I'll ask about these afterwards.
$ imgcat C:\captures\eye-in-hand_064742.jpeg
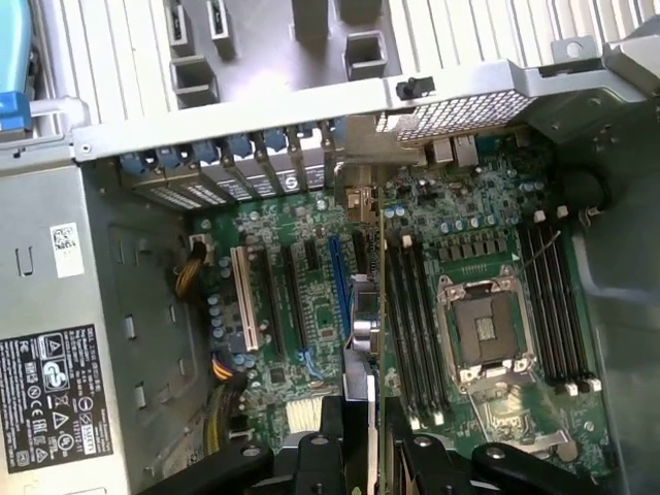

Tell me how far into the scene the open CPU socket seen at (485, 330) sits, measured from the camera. That's 348 millimeters.
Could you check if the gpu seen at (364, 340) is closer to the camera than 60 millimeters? Nope
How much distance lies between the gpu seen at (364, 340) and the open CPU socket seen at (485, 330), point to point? Around 244 millimeters.
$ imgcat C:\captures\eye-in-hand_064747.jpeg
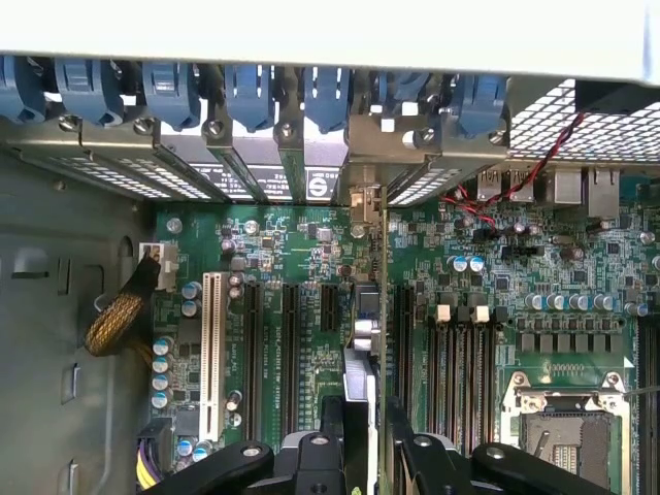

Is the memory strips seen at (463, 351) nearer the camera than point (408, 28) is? Nope
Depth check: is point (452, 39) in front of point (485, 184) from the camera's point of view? Yep
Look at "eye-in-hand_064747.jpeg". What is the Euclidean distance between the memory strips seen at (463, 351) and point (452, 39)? It's about 184 millimeters.
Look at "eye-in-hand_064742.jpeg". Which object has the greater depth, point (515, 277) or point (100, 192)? Point (515, 277) is the farther one.
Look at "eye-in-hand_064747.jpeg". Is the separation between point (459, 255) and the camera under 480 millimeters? Yep
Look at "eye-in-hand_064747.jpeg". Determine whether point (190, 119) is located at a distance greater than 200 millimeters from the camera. Nope
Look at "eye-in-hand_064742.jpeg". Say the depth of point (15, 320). Close to 195 millimeters.
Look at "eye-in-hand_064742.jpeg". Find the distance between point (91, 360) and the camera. That's 196 millimeters.
